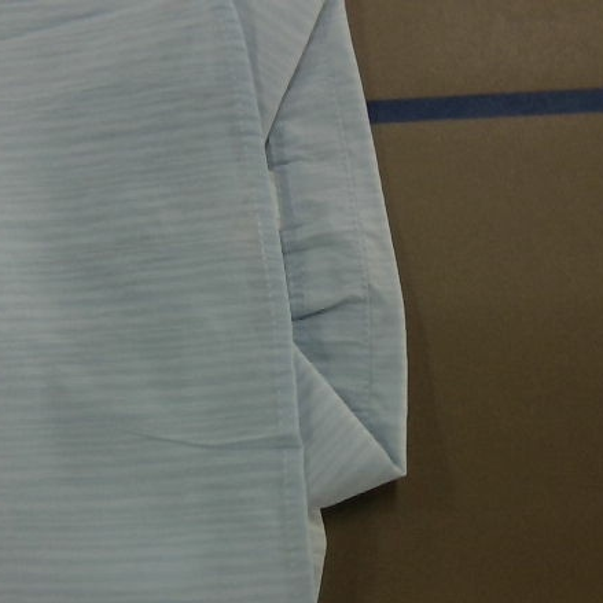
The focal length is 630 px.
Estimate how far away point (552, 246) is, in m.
0.24
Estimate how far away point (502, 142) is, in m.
0.24
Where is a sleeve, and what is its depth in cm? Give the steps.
Pixel: (342, 268)
Endpoints: (311, 34), (366, 489)
Span in the image = √((366 - 311)² + (489 - 34)²) = 458 px
True span ≈ 18.2 cm
Distance = focal length · true span / span in the image = 630 · 18.2 / 458 = 25.0 cm
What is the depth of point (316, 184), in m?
0.25
